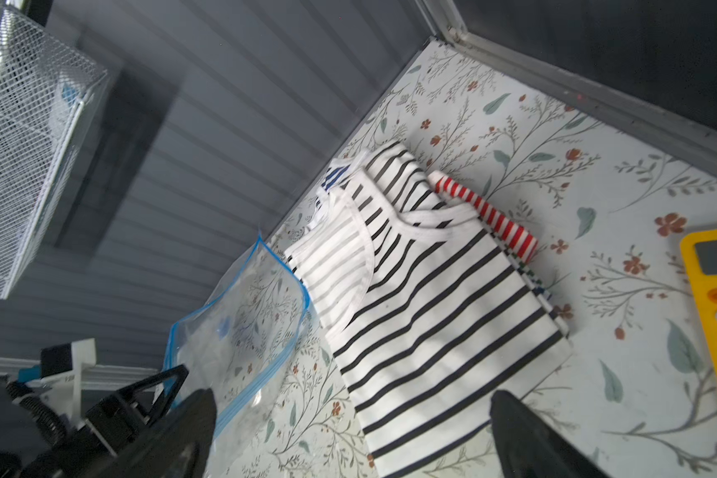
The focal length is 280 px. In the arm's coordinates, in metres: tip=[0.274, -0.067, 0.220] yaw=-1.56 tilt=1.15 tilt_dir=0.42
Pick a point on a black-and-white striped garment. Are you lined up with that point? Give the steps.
Black-and-white striped garment: pixel (451, 333)
Where the gripper would land, going straight down: (527, 418)
Offset right in the picture ≈ -0.026 m
Offset up in the picture ≈ 0.056 m
Picture right, in the arm's axes = (cos(yaw), sin(yaw)) = (cos(-1.56), sin(-1.56)) = (0.011, -1.000)
Picture up, in the arm's axes = (-sin(yaw), cos(yaw)) = (1.000, 0.011)
Move = offset right × picture right + offset up × picture up = -0.026 × (0.011, -1.000) + 0.056 × (1.000, 0.011) = (0.056, 0.027) m
Target = tip + move = (0.274, -0.067) + (0.056, 0.027) = (0.330, -0.040) m
Length of the move = √(0.056² + 0.027²) = 0.062 m
Lined up (within 0.02 m)? 0.062 ≥ 0.02, so no
